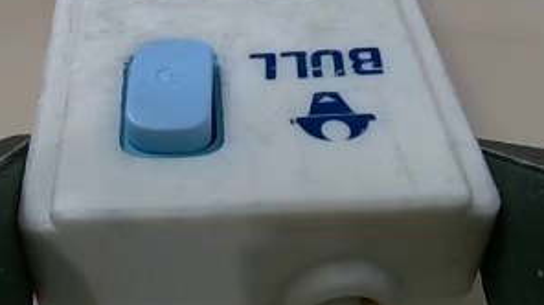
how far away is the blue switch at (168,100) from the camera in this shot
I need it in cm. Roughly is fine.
I'd say 8 centimeters.
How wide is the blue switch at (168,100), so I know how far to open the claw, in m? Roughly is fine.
Somewhere near 0.01 meters.
